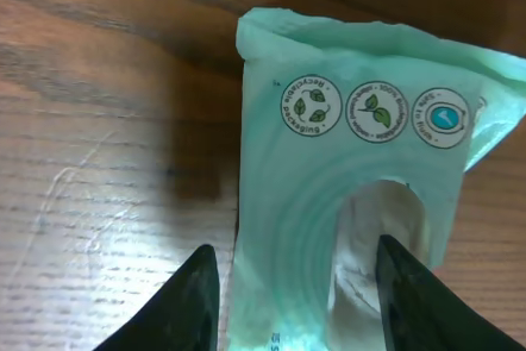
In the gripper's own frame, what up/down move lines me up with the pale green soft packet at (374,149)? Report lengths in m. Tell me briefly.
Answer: The gripper should go 0.026 meters up.
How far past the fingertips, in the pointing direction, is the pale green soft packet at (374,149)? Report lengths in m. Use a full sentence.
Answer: The axial distance from the jaws to the pale green soft packet at (374,149) is 0.018 meters.
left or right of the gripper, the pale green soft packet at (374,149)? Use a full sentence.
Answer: Measured against the claw, the pale green soft packet at (374,149) lies right.
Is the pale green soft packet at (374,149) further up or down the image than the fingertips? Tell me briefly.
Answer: In the image, the pale green soft packet at (374,149) appears further up.
